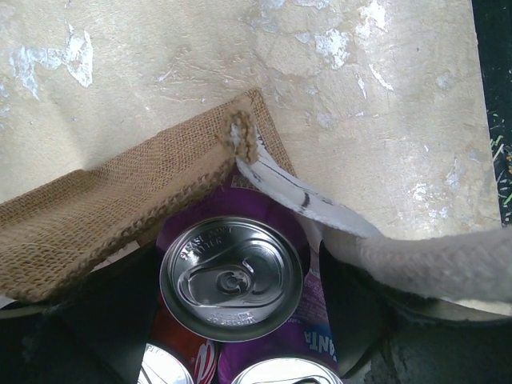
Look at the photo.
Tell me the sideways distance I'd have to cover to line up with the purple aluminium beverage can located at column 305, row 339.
Should be 27 mm right.

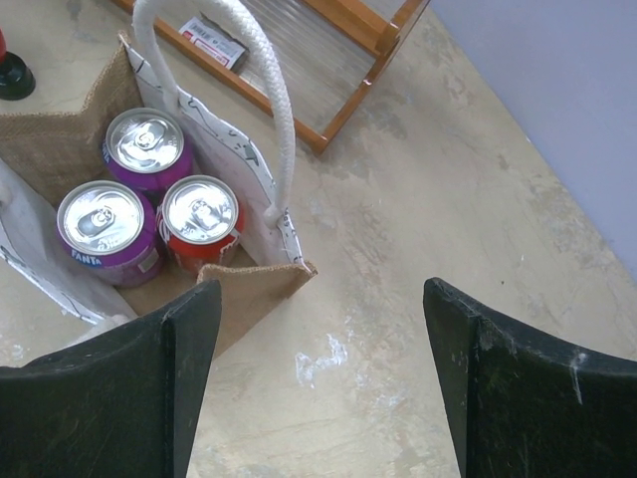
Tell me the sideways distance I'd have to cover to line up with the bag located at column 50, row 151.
Should be 199 mm left.

